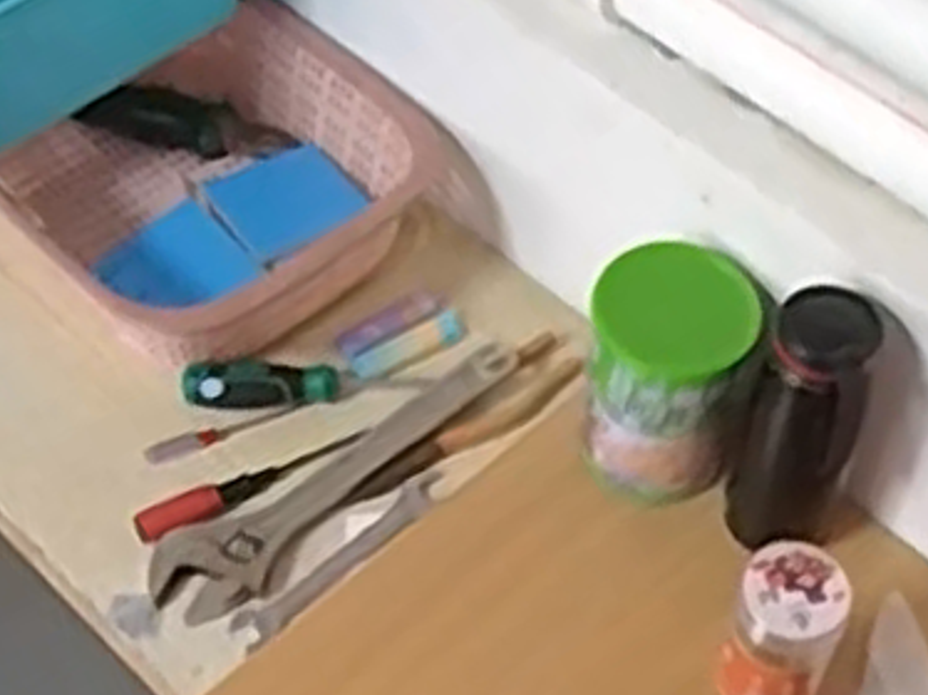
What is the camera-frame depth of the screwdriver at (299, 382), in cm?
112.1
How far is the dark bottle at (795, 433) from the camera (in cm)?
95.9
